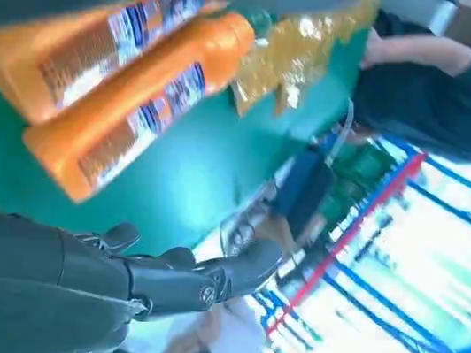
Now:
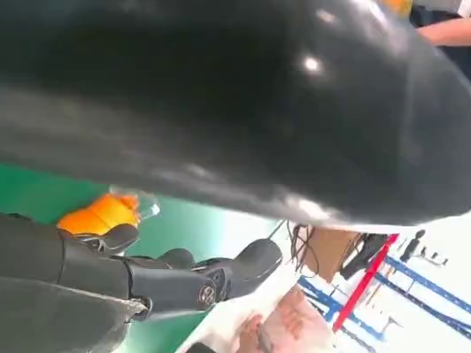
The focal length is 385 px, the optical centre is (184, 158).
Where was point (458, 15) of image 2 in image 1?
[429, 30]
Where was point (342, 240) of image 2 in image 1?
hidden
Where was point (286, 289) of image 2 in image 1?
hidden
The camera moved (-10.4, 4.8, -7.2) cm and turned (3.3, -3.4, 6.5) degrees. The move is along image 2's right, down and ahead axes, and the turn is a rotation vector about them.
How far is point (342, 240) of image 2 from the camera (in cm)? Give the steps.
Match in image 1: hidden, so can't triangulate
Depth ~ 114.3 cm
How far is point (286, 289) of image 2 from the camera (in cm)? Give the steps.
Match in image 1: hidden, so can't triangulate
Depth ~ 140.9 cm
